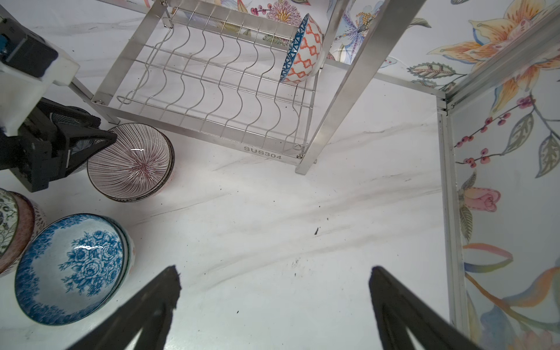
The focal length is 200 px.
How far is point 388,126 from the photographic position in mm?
436

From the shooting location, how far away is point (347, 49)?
49.6 centimetres

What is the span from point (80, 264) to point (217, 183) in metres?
0.220

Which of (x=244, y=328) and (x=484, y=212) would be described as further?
(x=484, y=212)

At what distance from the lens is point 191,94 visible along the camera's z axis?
0.420 meters

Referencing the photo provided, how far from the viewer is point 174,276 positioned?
0.094 m

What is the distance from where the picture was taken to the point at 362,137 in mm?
421

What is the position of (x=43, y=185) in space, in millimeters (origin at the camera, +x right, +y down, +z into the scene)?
(-262, 21, 223)

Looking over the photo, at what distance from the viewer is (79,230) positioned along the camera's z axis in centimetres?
27.7

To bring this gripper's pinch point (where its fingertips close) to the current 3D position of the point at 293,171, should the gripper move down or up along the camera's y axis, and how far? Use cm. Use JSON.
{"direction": "up", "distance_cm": 3.9}

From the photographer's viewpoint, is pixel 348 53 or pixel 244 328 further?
pixel 348 53

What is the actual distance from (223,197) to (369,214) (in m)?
0.275

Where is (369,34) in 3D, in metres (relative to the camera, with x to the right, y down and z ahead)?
(0.070, -0.089, 0.142)

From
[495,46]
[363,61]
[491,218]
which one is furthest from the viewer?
[495,46]

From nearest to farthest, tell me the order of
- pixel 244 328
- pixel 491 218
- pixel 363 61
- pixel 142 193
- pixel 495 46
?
1. pixel 363 61
2. pixel 244 328
3. pixel 142 193
4. pixel 491 218
5. pixel 495 46

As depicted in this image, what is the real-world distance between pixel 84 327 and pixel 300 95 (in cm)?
52.3

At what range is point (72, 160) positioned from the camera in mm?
254

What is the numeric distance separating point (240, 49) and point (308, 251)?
1.444ft

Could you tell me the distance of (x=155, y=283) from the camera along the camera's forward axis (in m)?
0.079

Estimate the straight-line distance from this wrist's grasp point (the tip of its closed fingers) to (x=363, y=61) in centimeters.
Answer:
16.0

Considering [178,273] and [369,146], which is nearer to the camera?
[178,273]

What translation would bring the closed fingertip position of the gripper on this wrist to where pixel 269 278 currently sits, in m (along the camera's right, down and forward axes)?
(-0.003, 0.123, 0.226)

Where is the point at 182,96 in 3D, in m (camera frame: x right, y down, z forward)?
(-0.192, -0.139, 0.417)

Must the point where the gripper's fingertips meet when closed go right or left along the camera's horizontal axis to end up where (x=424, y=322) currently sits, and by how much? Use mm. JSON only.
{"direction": "right", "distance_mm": 49}

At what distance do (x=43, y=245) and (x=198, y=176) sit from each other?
209 mm

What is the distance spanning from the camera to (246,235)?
0.339m

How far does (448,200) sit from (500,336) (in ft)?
0.694
